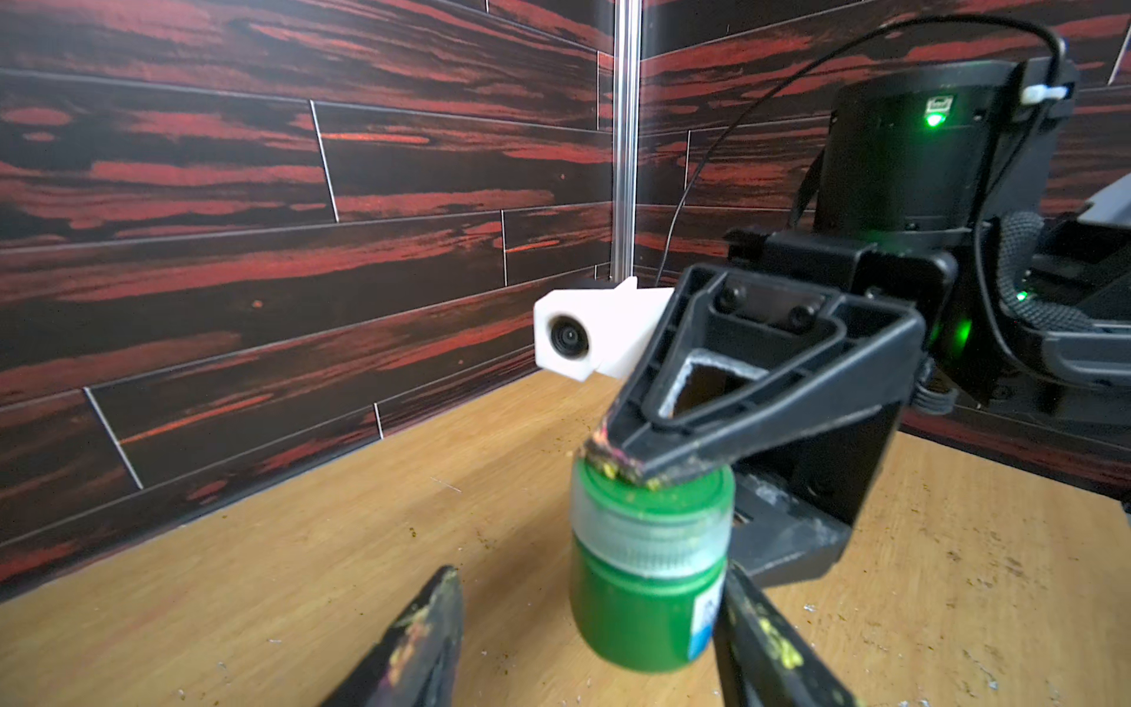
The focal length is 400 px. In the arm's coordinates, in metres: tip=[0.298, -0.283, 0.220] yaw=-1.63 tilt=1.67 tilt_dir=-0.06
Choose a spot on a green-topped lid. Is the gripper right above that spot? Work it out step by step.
Green-topped lid: at (649, 507)
Where the gripper would land: (579, 581)
Error right in the picture ≈ 0.015 m
Error up in the picture ≈ -0.010 m (as if seen from straight overhead; perspective puts the point's pixel above the landing spot)
Picture right, in the arm's axes = (cos(yaw), sin(yaw)) = (cos(-1.63), sin(-1.63)) = (-0.059, -0.998)
Picture up, in the arm's axes = (-sin(yaw), cos(yaw)) = (0.998, -0.059)
Move = error right × picture right + error up × picture up = 0.015 × (-0.059, -0.998) + (-0.010) × (0.998, -0.059) = (-0.011, -0.014) m
Target = tip + move = (0.298, -0.283) + (-0.011, -0.014) = (0.287, -0.297) m
Length of the move = √((-0.011)² + (-0.014)²) = 0.018 m
Lined up (within 0.02 m)? 0.018 < 0.02, so yes
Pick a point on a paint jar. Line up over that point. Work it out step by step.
Paint jar: at (642, 600)
Where the gripper would land: (579, 581)
Error right in the picture ≈ 0.013 m
Error up in the picture ≈ -0.014 m
Picture right, in the arm's axes = (cos(yaw), sin(yaw)) = (cos(-1.63), sin(-1.63)) = (-0.059, -0.998)
Picture up, in the arm's axes = (-sin(yaw), cos(yaw)) = (0.998, -0.059)
Move = error right × picture right + error up × picture up = 0.013 × (-0.059, -0.998) + (-0.014) × (0.998, -0.059) = (-0.015, -0.012) m
Target = tip + move = (0.298, -0.283) + (-0.015, -0.012) = (0.283, -0.295) m
Length of the move = √((-0.015)² + (-0.012)²) = 0.019 m
Already lined up (within 0.02 m)? 0.019 < 0.02, so yes
